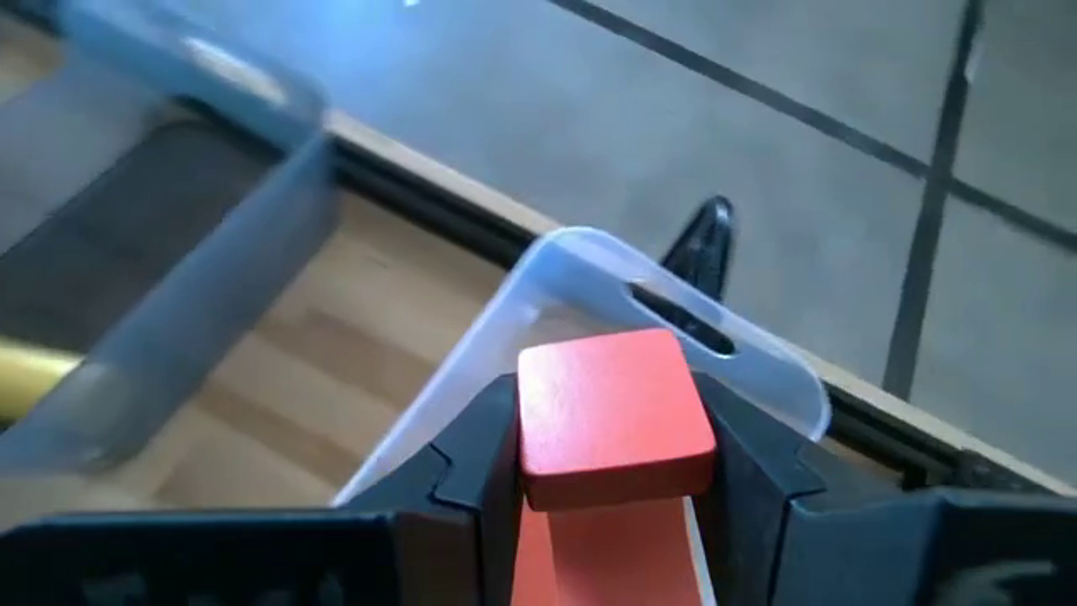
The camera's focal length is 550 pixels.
Operator: Grasp planning: width of the small red block @ (618, 445)?
Robot: About 0.029 metres
Operator: Tell me how far into the scene the small red block @ (618, 445) sits, measured from the camera.
Robot: About 0.085 metres
